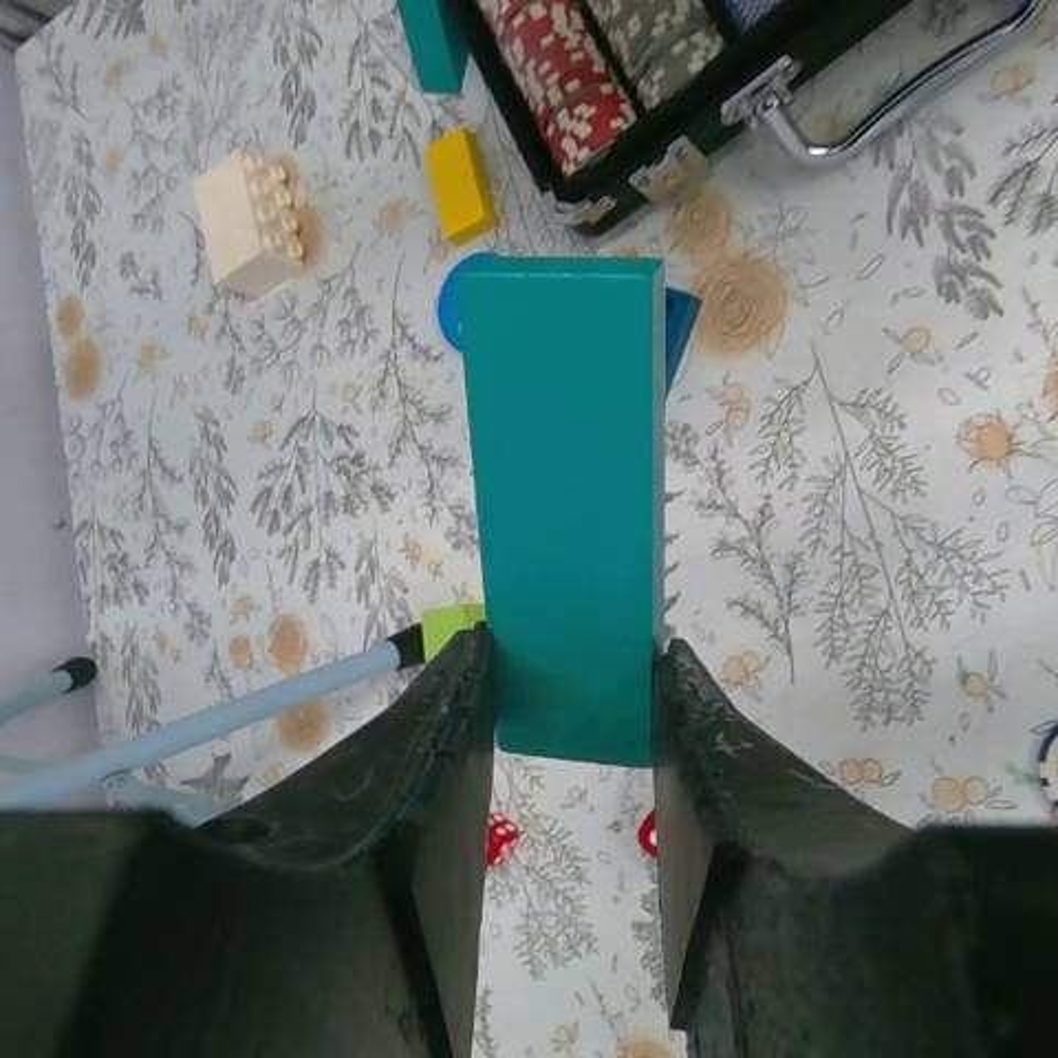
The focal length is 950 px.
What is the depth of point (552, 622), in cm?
13.8
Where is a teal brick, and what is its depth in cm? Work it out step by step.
Pixel: (558, 318)
Edges: (479, 512), (662, 512)
Size in the image = 662 - 479 = 183 px
Real size ≈ 2.5 cm
Distance = focal length * real size / size in the image = 950 * 2.5 / 183 = 13.0 cm
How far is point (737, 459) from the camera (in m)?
0.399
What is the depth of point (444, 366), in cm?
47.5
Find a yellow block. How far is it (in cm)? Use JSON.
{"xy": [455, 166], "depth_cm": 45.9}
